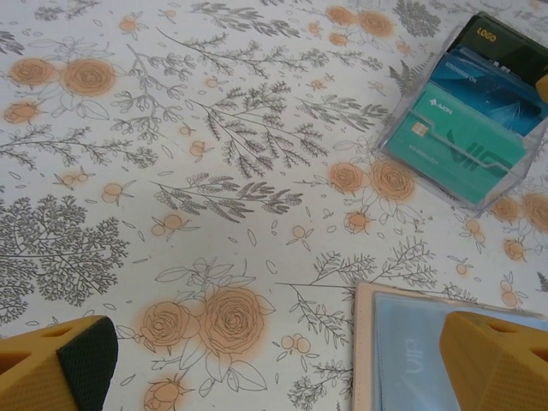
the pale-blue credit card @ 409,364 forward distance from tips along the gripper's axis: 8.6cm
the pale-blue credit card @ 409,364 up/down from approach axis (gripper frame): 11.7cm down
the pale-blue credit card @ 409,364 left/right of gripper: right
